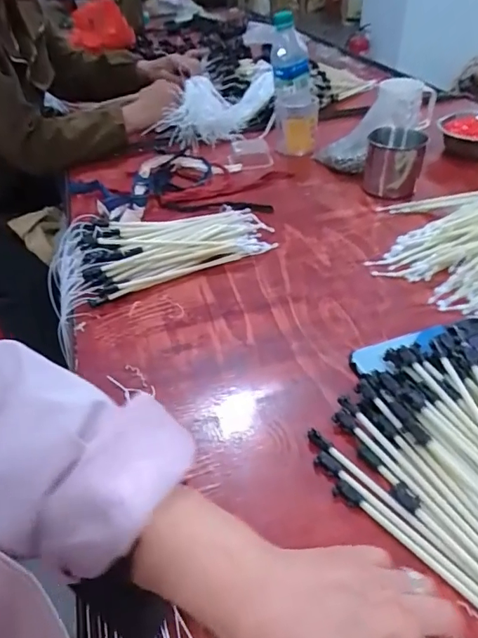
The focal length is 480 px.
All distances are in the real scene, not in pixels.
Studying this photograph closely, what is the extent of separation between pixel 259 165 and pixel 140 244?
383 millimetres

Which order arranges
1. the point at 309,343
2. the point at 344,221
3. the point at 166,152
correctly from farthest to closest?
the point at 166,152, the point at 344,221, the point at 309,343

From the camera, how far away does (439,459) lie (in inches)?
15.02

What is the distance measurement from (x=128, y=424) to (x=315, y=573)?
0.423 ft

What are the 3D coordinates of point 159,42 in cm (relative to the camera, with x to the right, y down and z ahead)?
(-31.0, -107.4, 188.7)

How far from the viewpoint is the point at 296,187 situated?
0.817m

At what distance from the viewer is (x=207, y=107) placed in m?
1.032

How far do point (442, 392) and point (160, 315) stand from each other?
0.318 metres

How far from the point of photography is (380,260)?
25.59 inches

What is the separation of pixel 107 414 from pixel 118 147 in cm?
83.7

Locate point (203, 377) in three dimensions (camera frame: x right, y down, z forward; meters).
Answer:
(-0.037, 0.061, 0.492)

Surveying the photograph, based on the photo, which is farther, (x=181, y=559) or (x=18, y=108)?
(x=18, y=108)

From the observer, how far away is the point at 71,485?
0.785 ft

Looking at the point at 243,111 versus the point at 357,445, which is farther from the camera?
the point at 243,111

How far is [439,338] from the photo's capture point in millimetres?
465

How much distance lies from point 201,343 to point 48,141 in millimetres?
662

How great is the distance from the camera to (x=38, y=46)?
104.7 cm

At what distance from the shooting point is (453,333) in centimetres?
46.9

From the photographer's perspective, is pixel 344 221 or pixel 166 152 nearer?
pixel 344 221

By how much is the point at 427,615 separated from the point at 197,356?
1.045ft

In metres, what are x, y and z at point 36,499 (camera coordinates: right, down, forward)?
(-0.102, 0.091, 0.235)

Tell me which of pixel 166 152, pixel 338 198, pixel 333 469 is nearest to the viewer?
pixel 333 469

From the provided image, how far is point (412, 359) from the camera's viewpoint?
45.3 centimetres
